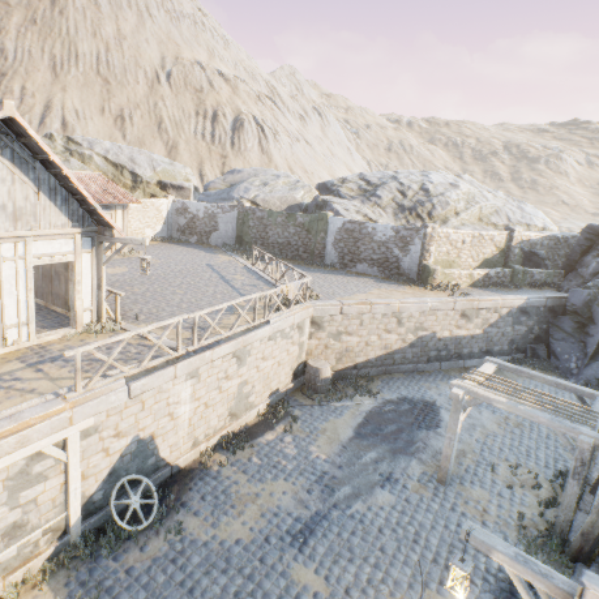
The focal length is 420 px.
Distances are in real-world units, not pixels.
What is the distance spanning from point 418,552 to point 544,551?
312 cm

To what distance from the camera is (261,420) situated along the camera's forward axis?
1473 cm

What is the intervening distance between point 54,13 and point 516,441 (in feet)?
251

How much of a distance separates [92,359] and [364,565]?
800cm

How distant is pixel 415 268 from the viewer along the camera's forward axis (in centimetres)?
2335

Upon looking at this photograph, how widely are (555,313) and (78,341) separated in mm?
23030

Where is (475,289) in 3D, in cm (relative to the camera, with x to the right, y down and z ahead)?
(928, -66, 2360)

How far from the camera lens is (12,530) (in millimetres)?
7744

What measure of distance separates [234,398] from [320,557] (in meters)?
5.21

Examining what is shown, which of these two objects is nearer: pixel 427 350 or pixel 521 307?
pixel 427 350

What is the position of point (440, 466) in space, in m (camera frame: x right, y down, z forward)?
(3.93, 4.72, 12.84)

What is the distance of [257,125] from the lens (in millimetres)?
58692

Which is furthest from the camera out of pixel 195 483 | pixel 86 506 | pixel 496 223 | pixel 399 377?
pixel 496 223

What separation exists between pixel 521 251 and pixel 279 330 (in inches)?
712

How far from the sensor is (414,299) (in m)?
19.4

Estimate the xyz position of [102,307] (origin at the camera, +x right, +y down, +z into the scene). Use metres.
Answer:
(-6.05, 0.23, 12.21)

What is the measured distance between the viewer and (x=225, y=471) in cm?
1202

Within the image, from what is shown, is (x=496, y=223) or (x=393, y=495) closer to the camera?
(x=393, y=495)

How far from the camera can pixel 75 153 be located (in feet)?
96.9

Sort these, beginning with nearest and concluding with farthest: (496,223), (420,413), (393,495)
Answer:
(393,495) < (420,413) < (496,223)

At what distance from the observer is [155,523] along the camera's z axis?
985cm

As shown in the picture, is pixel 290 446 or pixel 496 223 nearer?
pixel 290 446

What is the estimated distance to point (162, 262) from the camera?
22144 millimetres
